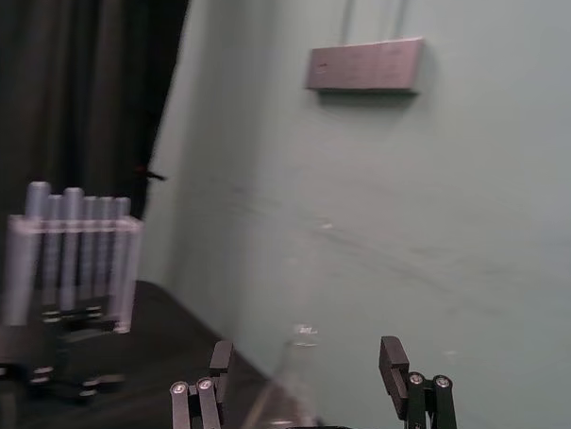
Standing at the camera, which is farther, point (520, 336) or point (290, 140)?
point (290, 140)

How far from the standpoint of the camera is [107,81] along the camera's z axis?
0.82m

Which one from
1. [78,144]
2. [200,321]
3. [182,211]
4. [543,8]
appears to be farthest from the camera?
[182,211]

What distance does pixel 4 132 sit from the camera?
37.14 inches

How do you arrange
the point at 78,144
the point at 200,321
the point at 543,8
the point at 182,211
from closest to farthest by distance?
the point at 543,8 → the point at 200,321 → the point at 78,144 → the point at 182,211

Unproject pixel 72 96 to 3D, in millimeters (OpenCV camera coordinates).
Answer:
(-512, -282, 884)

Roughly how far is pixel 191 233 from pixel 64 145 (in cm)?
47.9

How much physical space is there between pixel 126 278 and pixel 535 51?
72.5cm

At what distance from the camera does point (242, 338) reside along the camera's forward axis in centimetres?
105.6

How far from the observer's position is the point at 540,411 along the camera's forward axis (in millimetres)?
551

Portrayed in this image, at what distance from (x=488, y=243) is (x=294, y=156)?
1.554ft

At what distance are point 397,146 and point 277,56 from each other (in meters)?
0.44

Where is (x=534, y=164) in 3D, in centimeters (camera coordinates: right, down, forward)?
(37.4, -7.4, 55.5)

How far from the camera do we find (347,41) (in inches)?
31.27

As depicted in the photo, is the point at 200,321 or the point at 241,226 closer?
the point at 200,321

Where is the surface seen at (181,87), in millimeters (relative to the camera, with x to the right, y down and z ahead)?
(-363, -444, 1296)

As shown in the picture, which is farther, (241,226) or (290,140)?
(241,226)

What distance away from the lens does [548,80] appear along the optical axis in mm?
543

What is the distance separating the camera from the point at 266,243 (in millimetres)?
980

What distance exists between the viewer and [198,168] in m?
1.22

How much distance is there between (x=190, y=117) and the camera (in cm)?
125.6

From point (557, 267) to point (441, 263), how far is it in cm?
16.9

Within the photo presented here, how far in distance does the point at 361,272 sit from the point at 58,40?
887 mm
